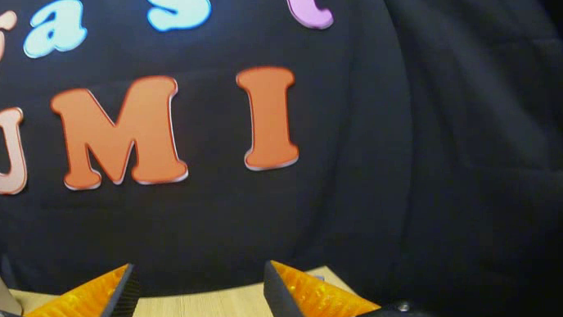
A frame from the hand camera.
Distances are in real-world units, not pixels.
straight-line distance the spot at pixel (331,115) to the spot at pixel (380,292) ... 0.836 meters
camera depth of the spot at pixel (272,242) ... 0.772 meters
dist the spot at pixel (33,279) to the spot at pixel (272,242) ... 0.898 meters
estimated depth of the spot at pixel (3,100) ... 0.452 meters
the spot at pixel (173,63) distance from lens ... 0.596 meters
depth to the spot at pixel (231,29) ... 0.623 meters
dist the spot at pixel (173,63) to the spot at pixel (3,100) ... 0.560 meters
